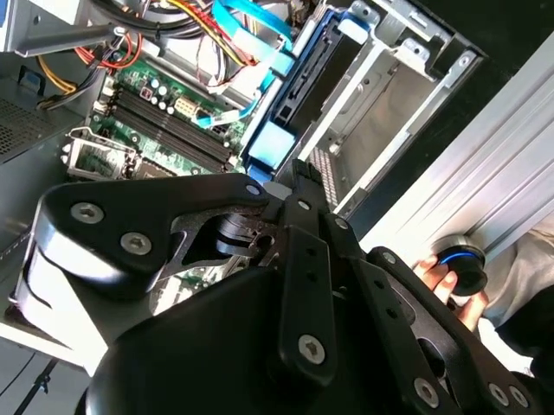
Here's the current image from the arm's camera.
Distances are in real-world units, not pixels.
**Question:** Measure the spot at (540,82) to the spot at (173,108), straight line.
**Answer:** My estimate is 37.3cm.

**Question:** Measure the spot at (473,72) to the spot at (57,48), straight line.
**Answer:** My estimate is 26.6cm.

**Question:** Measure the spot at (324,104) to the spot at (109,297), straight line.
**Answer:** My estimate is 17.5cm.

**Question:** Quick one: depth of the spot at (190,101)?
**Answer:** It's 35.0cm away.

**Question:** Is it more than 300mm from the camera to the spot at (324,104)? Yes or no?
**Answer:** no

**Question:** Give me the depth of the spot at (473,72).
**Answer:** The spot at (473,72) sits about 17.9cm away.

